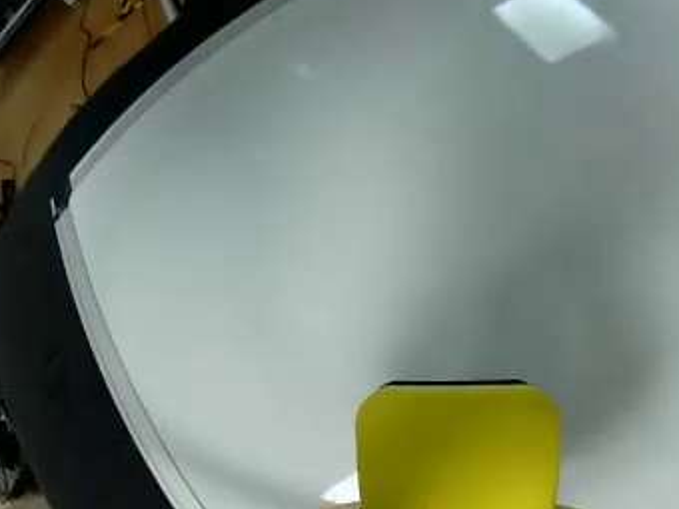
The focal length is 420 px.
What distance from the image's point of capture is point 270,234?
0.583 ft

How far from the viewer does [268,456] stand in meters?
0.158

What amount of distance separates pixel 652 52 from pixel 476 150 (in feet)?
0.365

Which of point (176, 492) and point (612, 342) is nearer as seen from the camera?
point (612, 342)

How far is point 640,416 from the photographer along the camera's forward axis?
0.391 feet

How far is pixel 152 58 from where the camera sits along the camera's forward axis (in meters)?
0.236

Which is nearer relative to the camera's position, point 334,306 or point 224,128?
point 334,306

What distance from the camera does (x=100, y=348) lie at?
0.197 meters

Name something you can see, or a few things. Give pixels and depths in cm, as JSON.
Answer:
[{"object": "eraser", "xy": [460, 478], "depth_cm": 7.8}]

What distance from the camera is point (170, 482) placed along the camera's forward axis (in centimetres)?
17.1

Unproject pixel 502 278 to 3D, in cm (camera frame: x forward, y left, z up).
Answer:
(14.7, -5.9, -0.8)

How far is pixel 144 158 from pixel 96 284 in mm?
70

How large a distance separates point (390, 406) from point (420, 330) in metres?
0.067

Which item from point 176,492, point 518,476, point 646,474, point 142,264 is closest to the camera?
point 518,476

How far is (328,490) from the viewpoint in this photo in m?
0.148

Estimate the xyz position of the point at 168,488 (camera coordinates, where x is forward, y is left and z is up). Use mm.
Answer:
(170, 91, -104)

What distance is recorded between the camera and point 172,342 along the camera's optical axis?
7.18 inches

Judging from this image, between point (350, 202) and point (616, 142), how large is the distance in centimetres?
11.4
